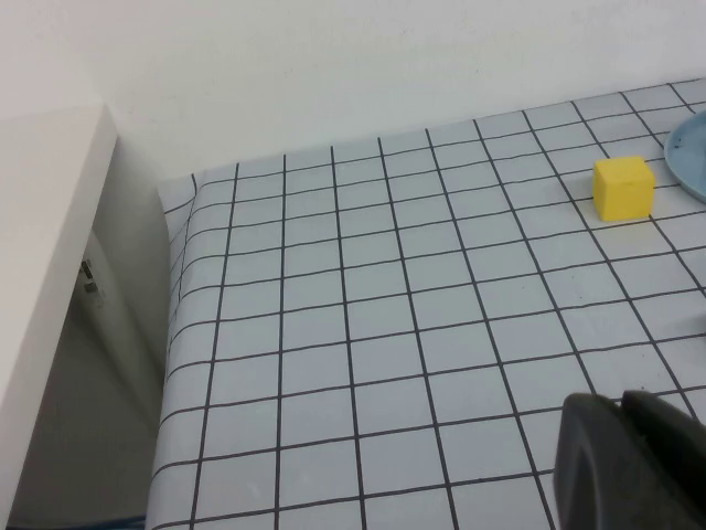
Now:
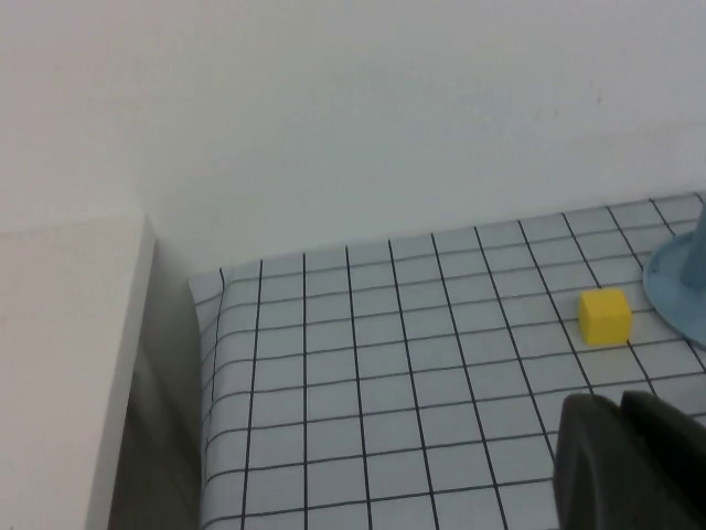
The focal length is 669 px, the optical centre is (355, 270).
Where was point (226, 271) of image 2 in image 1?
[198, 175]
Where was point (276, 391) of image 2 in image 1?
[250, 285]
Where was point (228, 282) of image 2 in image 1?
[201, 185]
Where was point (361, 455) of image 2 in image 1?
[345, 341]
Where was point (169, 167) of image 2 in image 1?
[127, 45]
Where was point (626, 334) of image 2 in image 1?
[647, 207]
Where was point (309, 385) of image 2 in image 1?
[288, 277]
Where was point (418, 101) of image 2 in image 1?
out of view
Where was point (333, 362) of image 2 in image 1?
[315, 254]
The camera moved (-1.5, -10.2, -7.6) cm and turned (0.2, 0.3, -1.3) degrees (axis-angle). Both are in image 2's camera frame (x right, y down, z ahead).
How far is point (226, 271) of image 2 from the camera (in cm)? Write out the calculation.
Match in image 1: (198, 175)
Lens distortion: small
Corrected for the turn = (198, 175) rotated by (-0.2, -0.3, 1.3) degrees = (197, 174)
Shift in y = 174 - 271 = -97 px
Pixels from centre = 174 - 270 = -96 px
Depth = (focal length * move down - pixels from centre * move ahead) / shift = (669 * (-10.2) - (-96) * (-7.6)) / (-97) = (-6823.8 - 729.6) / (-97) = -7553.4 / (-97) = 77.9 cm
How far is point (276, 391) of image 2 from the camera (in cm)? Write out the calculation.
Match in image 1: (250, 285)
Lens distortion: small
Corrected for the turn = (250, 285) rotated by (-0.2, -0.3, 1.3) degrees = (246, 285)
Shift in y = 285 - 391 = -106 px
Pixels from centre = 285 - 270 = 15 px
Depth = (focal length * move down - pixels from centre * move ahead) / shift = (669 * (-10.2) - 15 * (-7.6)) / (-106) = (-6823.8 - (-114)) / (-106) = -6709.8 / (-106) = 63.3 cm
